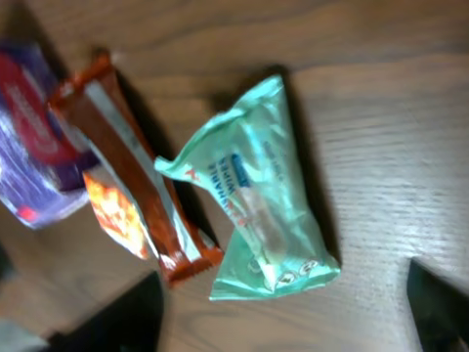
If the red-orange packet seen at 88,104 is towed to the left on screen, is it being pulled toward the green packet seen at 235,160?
no
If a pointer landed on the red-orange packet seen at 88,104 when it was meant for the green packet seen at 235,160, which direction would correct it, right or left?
right
